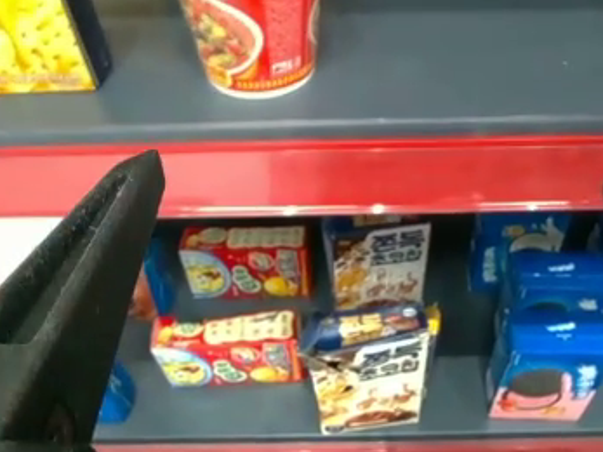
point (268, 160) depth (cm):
29.8
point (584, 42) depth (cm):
33.2
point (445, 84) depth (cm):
31.0
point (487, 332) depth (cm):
66.4
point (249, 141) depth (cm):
29.8
